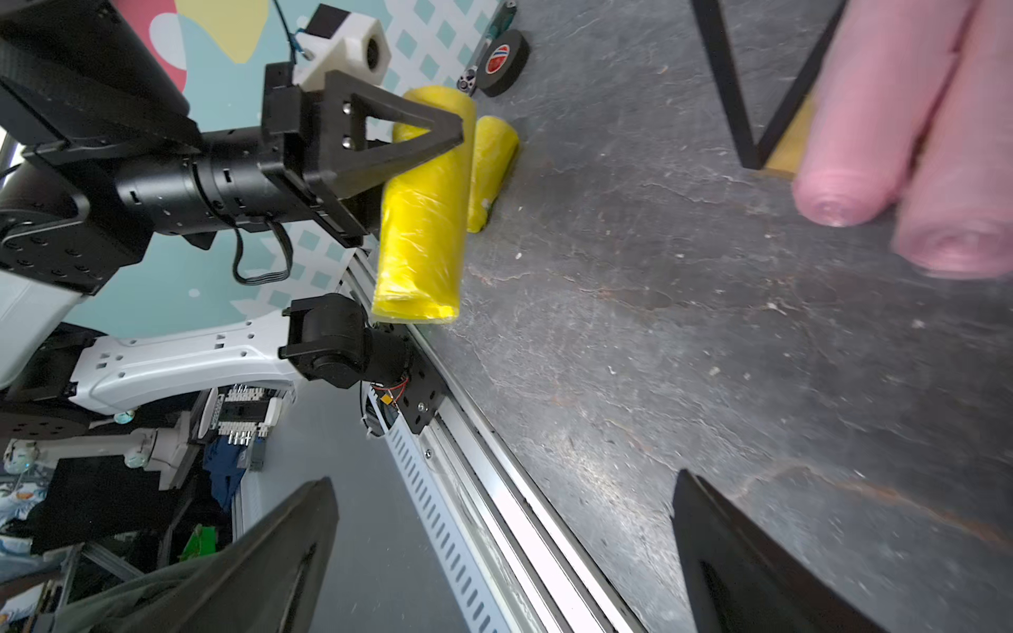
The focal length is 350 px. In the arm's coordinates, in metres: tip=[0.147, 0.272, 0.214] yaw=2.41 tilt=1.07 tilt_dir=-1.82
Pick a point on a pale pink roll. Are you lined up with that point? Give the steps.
Pale pink roll: at (891, 56)
Going straight down, the gripper lands at: (695, 493)
Offset right in the picture ≈ 0.150 m
Offset up in the picture ≈ 0.195 m
Picture right, in the arm's axes = (cos(yaw), sin(yaw)) = (cos(2.41), sin(2.41)) = (-0.744, 0.668)
Picture up, in the arm's axes = (-sin(yaw), cos(yaw)) = (-0.668, -0.744)
Move = offset right × picture right + offset up × picture up = 0.150 × (-0.744, 0.668) + 0.195 × (-0.668, -0.744) = (-0.242, -0.045) m
Target = tip + move = (0.147, 0.272) + (-0.242, -0.045) = (-0.095, 0.227) m
Distance to move = √((-0.242)² + (-0.045)²) = 0.246 m
Lined up (within 0.02 m)? 0.246 ≥ 0.02, so no
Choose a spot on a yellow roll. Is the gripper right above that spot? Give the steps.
Yellow roll: at (423, 218)
Going straight down, the gripper lands at: (695, 493)
Offset right in the picture ≈ -0.070 m
Offset up in the picture ≈ 0.132 m
Picture right, in the arm's axes = (cos(yaw), sin(yaw)) = (cos(2.41), sin(2.41)) = (-0.744, 0.668)
Picture up, in the arm's axes = (-sin(yaw), cos(yaw)) = (-0.668, -0.744)
Move = offset right × picture right + offset up × picture up = -0.070 × (-0.744, 0.668) + 0.132 × (-0.668, -0.744) = (-0.036, -0.145) m
Target = tip + move = (0.147, 0.272) + (-0.036, -0.145) = (0.111, 0.127) m
Distance to move = √((-0.036)² + (-0.145)²) = 0.149 m
Lined up (within 0.02 m)? 0.149 ≥ 0.02, so no
